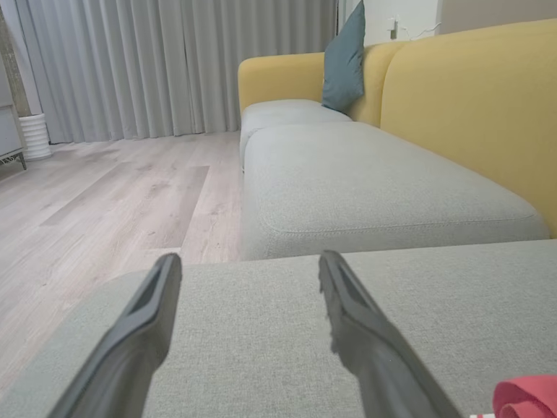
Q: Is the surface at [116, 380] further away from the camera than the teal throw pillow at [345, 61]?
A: No.
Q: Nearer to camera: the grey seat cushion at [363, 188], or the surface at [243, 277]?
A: The surface at [243, 277].
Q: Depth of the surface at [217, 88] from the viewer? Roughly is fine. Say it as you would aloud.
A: Three hundred sixty-one centimetres.
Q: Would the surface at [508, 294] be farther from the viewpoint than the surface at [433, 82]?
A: No.
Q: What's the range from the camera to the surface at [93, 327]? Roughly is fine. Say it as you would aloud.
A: Thirty-six centimetres.
